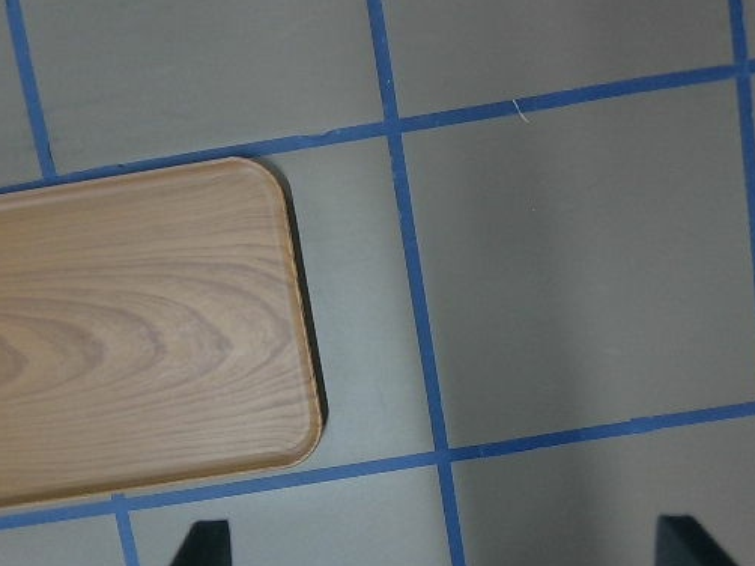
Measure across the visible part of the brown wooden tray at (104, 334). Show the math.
Real span: about 22.4 cm
Opposite edges: (73, 183), (118, 489)
Span in the image = sqrt((118 - 73)^2 + (489 - 183)^2) = 309 px
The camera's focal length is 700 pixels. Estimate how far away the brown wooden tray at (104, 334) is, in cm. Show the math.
Depth = focal length * real span / span in the image = 700 * 22.4 / 309 = 50.7 cm
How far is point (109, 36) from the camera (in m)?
0.477
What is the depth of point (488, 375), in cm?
50.5
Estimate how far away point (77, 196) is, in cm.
48.9
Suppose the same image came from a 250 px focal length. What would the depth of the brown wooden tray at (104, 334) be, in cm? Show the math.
Depth = focal length * real span / span in the image = 250 * 22.4 / 309 = 18.1 cm
